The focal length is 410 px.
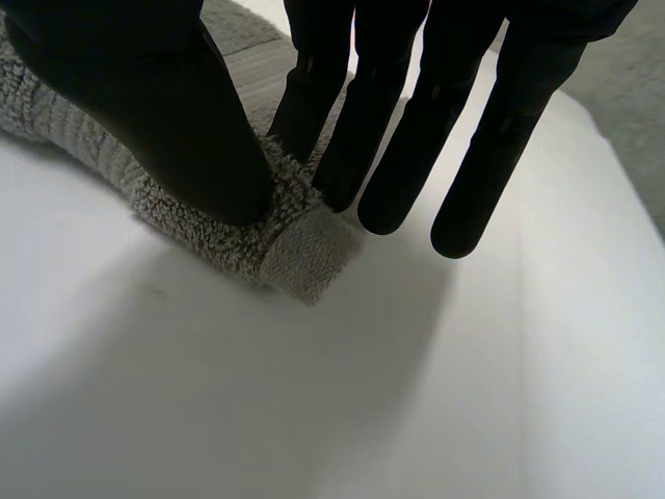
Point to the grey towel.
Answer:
(300, 255)

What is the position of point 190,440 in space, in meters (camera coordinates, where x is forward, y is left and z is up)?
(0.093, 0.032, -0.044)

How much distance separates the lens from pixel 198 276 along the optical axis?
4.89 inches

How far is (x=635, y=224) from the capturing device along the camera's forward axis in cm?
30.7

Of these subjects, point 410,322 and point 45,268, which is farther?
point 410,322

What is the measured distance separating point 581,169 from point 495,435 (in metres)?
0.302

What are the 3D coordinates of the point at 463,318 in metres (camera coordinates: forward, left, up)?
(0.158, -0.052, -0.028)

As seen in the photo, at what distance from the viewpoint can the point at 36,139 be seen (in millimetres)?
131

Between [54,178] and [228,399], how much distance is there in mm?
90

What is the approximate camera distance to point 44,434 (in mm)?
83

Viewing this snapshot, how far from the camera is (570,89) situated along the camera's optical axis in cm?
60.7

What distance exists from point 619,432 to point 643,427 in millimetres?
15

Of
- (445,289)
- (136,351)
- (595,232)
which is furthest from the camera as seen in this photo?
(595,232)

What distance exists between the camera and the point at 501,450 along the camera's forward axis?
0.403ft

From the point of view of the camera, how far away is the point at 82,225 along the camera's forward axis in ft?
0.396

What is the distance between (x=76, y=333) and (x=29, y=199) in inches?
1.92

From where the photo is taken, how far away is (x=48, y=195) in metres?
0.123

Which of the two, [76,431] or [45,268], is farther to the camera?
[45,268]
